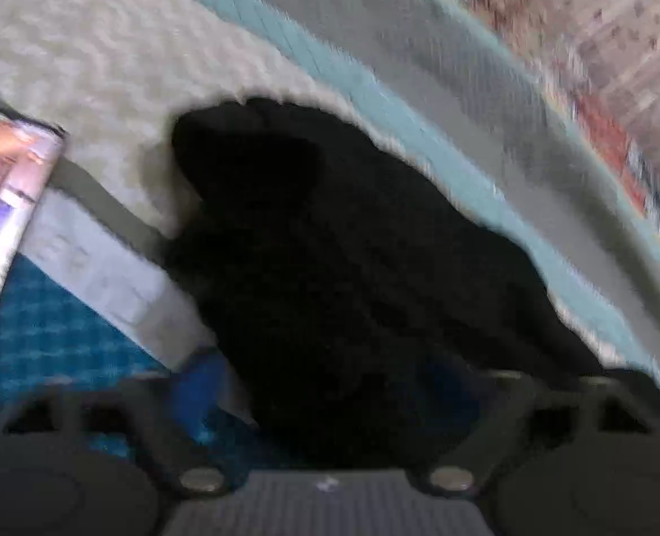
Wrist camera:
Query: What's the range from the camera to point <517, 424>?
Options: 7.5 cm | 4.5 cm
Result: 7.5 cm
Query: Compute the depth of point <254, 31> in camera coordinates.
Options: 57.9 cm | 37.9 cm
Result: 37.9 cm
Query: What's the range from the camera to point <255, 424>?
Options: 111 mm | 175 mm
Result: 175 mm
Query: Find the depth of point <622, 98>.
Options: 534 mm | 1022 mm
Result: 1022 mm
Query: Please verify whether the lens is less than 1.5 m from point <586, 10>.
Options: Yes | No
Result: Yes
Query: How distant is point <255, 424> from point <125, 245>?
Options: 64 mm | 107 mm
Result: 107 mm
